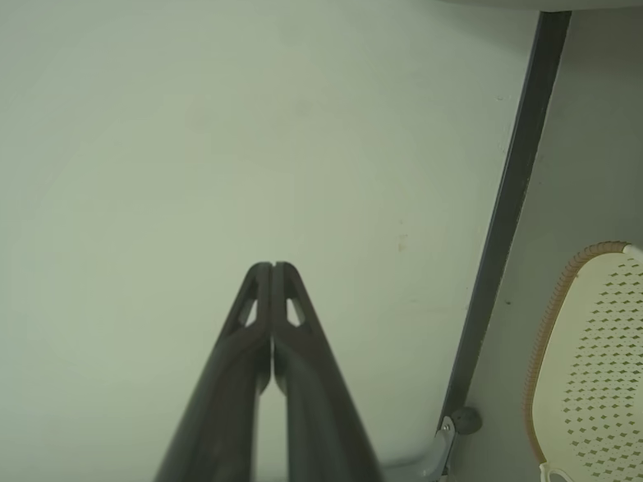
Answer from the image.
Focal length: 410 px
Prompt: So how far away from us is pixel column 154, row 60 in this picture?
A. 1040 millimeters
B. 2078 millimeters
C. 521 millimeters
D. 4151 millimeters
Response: C.

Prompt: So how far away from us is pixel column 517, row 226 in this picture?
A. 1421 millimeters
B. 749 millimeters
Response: B.

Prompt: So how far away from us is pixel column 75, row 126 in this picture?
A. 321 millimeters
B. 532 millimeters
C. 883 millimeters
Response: B.

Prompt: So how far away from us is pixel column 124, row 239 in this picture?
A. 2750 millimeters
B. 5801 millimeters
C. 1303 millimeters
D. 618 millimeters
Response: D.

